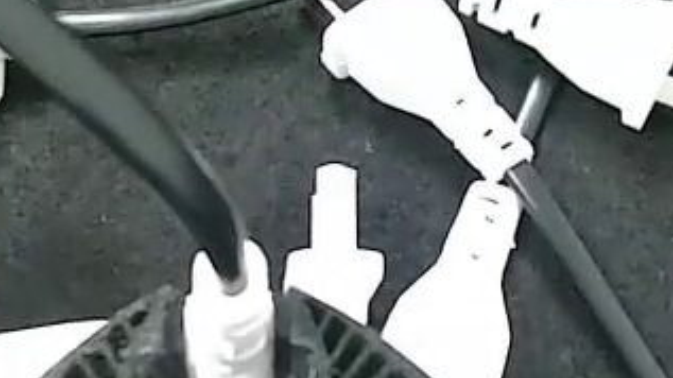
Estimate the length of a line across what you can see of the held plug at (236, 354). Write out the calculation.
True size ~ 1.1 cm
Opposite edges: (185, 354), (272, 354)
Apparent size = 272 - 185 = 87 px
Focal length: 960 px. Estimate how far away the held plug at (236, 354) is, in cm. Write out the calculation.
Distance from the camera = focal length * true size / apparent size = 960 * 1.1 / 87 = 12.1 cm
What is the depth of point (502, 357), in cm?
15.1
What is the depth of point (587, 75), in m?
0.162
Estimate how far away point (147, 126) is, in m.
0.095
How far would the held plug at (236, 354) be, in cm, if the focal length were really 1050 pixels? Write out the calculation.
Distance from the camera = focal length * true size / apparent size = 1050 * 1.1 / 87 = 13.3 cm
